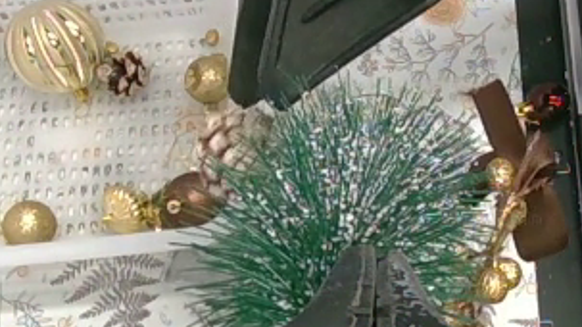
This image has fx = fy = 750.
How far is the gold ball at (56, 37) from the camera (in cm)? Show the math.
True span ≈ 7.0 cm
Edges: (43, 88), (66, 3)
Apparent span = √((66 − 43)² + (88 − 3)²) = 88 px
Depth = focal length × true span / apparent span = 750 × 7.0 / 88 = 59.7 cm
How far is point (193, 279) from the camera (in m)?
0.576
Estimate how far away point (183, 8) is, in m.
0.639
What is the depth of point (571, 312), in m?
0.560
